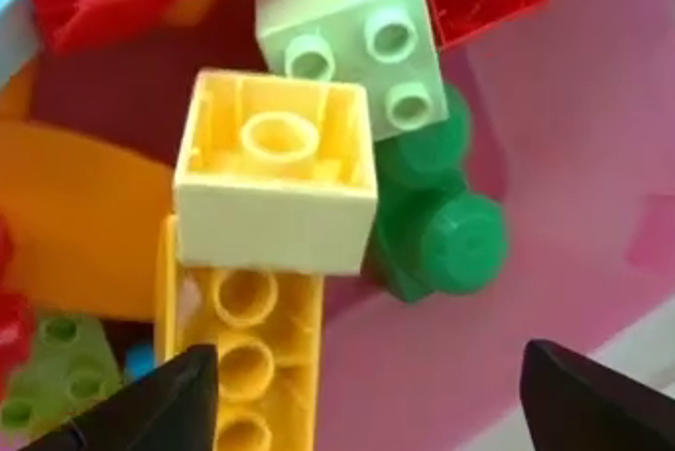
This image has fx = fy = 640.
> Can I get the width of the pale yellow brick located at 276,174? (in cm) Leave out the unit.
3.2
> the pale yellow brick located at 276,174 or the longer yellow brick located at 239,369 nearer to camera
pale yellow brick
